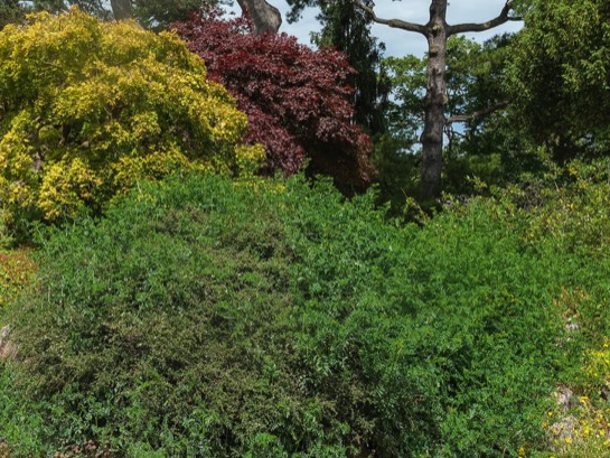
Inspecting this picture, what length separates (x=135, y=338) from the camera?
20.5ft

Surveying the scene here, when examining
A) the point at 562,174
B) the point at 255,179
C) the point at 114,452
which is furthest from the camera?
the point at 562,174

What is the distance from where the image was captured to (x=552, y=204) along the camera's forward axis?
1127 centimetres

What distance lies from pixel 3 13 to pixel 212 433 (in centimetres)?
1911

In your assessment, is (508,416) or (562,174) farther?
(562,174)

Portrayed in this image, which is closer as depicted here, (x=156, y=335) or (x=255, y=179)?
(x=156, y=335)

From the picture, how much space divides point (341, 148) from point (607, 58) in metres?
5.01

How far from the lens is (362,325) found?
627 cm

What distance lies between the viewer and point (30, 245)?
481 inches

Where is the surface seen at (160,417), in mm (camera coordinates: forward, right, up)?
(5954, -1106, -1434)

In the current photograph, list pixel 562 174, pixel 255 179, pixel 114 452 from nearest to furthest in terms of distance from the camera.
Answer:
pixel 114 452, pixel 255 179, pixel 562 174

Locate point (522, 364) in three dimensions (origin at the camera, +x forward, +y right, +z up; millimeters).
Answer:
(7207, 1857, -1177)

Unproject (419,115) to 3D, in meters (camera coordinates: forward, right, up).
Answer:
(25.99, 3.56, 3.62)

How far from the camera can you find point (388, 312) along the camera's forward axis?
667 cm

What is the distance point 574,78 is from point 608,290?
5345mm

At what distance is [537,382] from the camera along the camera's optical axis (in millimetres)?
7090

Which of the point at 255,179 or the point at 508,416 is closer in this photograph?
the point at 508,416

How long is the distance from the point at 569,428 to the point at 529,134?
29.7ft

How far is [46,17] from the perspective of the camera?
1211cm

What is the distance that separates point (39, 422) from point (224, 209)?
2790 millimetres

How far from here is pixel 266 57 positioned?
14436 millimetres

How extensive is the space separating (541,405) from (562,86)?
8156 mm

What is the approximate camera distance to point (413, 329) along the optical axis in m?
6.51
